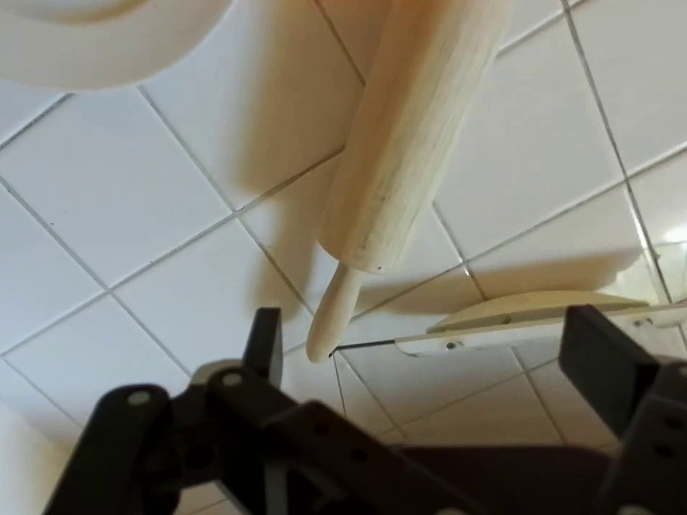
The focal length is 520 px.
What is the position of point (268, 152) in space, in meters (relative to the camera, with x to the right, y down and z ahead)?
(-0.046, -0.064, 0.321)

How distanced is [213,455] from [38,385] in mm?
359

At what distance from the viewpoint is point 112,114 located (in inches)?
12.13

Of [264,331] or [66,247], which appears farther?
[66,247]

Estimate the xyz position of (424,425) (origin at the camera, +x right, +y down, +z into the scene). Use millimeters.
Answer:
(64, 136, 424)

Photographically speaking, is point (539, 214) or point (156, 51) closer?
point (156, 51)

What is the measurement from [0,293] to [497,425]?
387mm

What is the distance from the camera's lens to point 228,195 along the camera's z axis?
1.094ft

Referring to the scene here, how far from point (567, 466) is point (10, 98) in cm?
34.1

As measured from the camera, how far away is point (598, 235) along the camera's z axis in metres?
0.351

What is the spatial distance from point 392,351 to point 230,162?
0.182m

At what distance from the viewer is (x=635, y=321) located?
342 mm

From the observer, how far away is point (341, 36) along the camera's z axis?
0.291m

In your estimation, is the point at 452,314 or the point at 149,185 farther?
the point at 452,314

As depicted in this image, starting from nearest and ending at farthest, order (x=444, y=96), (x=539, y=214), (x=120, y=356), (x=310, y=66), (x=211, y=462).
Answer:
(x=211, y=462)
(x=444, y=96)
(x=310, y=66)
(x=539, y=214)
(x=120, y=356)

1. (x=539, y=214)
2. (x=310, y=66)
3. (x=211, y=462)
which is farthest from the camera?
(x=539, y=214)

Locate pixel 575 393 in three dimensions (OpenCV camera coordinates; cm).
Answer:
(17.9, 10.5, 41.3)

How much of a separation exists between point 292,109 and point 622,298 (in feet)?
0.834

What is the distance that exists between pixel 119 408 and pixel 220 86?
9.42 inches

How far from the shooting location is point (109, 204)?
335mm

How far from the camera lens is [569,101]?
1.019ft

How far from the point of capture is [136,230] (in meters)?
0.344

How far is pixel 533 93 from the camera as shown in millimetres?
308
